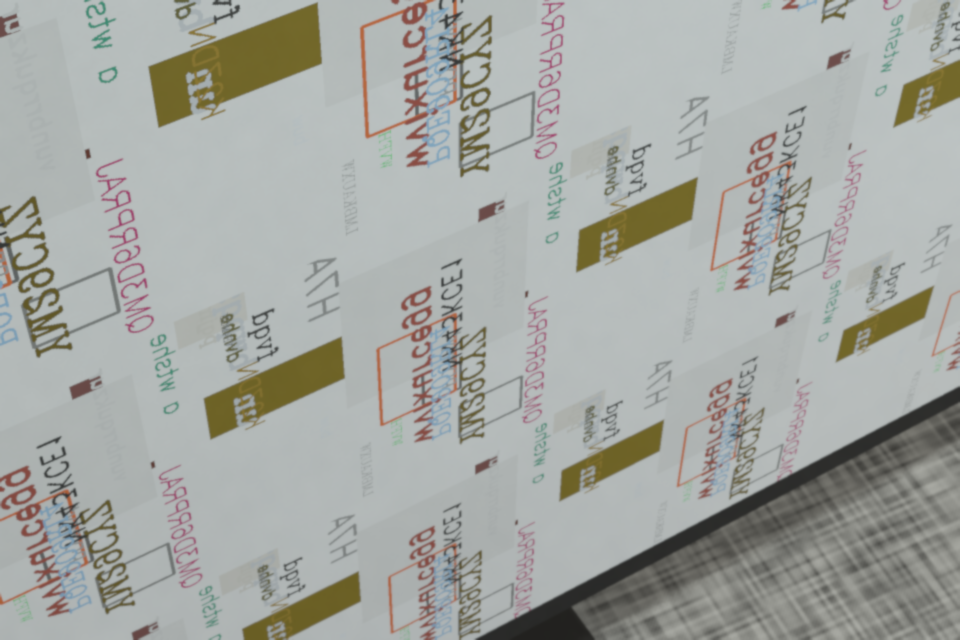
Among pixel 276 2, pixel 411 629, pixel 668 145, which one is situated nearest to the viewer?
pixel 276 2

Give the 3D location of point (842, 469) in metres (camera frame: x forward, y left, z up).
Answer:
(0.706, -0.134, -0.055)

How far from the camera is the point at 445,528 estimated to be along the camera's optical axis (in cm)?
46.2

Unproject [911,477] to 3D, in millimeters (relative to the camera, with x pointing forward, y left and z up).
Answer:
(704, -159, -58)

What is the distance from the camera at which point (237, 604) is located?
43.5cm

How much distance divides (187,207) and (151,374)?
4.1cm

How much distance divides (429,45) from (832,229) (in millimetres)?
157

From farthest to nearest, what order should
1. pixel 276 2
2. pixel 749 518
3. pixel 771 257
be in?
1. pixel 749 518
2. pixel 771 257
3. pixel 276 2

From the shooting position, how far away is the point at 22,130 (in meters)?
0.30

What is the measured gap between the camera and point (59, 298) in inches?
13.16

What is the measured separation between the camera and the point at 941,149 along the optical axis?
46.4cm

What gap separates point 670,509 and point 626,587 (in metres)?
0.16

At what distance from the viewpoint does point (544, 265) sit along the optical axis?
1.336 ft

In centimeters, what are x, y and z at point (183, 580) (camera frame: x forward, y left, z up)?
(41.6, 6.4, -5.7)

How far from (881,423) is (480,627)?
0.14m

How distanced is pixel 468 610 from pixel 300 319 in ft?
0.48

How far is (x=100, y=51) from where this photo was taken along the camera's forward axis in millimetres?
301

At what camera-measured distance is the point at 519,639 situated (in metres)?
0.65

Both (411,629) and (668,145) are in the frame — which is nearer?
(668,145)

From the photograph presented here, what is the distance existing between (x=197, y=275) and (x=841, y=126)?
0.16m

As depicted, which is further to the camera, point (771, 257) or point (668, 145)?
point (771, 257)

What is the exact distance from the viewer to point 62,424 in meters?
0.36

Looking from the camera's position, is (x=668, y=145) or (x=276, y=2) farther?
(x=668, y=145)
